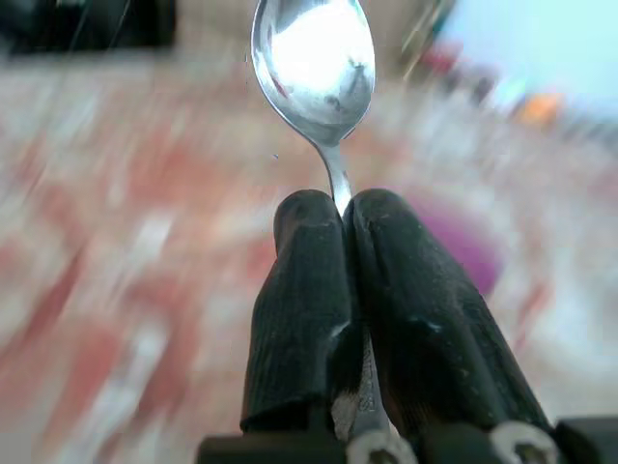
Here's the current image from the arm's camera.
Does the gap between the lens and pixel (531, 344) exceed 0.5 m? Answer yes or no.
no
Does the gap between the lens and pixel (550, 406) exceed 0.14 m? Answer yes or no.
yes
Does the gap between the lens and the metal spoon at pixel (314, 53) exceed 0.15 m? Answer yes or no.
no
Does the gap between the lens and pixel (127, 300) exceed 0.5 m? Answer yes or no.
no
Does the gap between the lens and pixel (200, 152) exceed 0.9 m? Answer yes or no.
no
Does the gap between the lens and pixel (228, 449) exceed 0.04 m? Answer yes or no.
yes
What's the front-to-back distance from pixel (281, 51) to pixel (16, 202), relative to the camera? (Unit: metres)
around 0.182 m
